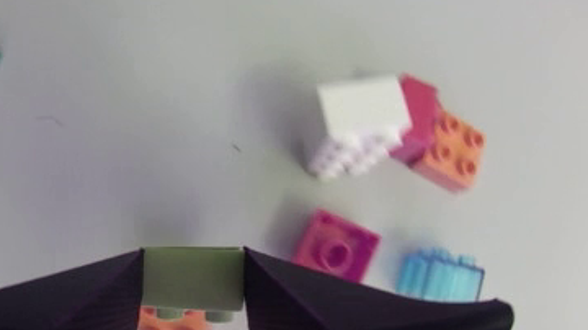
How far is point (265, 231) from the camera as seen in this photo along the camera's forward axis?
0.18 metres

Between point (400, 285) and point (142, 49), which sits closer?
point (400, 285)

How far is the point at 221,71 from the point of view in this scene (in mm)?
195

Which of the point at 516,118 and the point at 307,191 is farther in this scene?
the point at 516,118

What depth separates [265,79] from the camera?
196 mm

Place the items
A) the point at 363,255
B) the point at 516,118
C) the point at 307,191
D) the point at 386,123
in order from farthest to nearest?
the point at 516,118, the point at 307,191, the point at 363,255, the point at 386,123

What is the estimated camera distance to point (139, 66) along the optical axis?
0.19m

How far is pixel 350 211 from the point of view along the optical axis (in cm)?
18.3

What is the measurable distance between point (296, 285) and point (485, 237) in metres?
0.16

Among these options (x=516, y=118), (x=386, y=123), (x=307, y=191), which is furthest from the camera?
(x=516, y=118)

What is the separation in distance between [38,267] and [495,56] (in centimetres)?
30.5

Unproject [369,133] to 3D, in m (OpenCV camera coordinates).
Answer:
(0.027, -0.011, 0.128)

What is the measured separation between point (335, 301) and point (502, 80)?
0.681 feet

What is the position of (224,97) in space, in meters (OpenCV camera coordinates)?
(-0.036, -0.036, 0.192)

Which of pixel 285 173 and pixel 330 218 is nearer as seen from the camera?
pixel 330 218

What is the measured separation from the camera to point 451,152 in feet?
0.56

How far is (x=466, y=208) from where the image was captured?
18.8 cm

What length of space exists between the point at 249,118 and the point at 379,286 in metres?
0.11

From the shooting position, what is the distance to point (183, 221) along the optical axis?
0.17 meters

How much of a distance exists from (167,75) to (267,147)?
69 millimetres

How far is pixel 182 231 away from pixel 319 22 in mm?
139

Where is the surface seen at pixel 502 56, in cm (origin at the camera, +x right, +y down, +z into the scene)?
(14.4, -6.9, 21.3)

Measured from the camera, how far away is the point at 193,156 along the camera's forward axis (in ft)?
0.60
